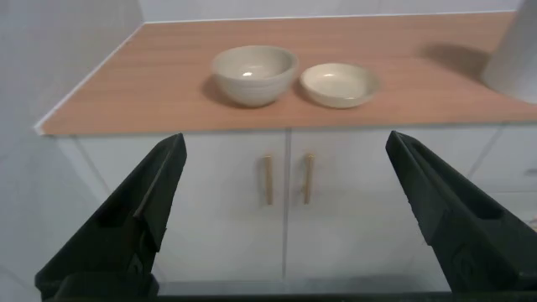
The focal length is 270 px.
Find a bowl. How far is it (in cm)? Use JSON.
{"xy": [254, 70], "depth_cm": 50.7}
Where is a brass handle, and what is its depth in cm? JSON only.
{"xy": [310, 156], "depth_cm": 50.1}
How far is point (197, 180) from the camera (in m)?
0.546
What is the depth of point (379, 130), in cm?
46.4
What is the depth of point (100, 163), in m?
0.499
